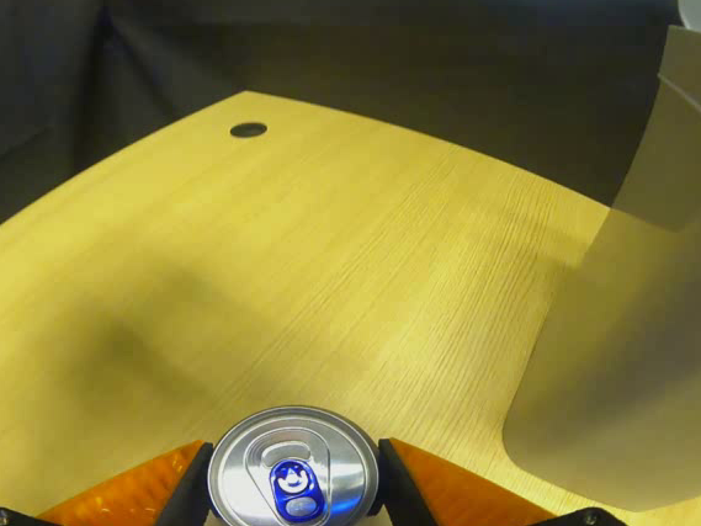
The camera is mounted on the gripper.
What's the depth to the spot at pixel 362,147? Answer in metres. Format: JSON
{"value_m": 0.555}
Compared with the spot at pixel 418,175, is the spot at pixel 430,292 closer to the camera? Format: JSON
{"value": true}
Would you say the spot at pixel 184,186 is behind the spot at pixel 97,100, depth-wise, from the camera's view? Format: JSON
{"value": false}
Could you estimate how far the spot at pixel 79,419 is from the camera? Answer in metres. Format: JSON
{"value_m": 0.230}
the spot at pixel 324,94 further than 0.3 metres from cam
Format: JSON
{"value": true}
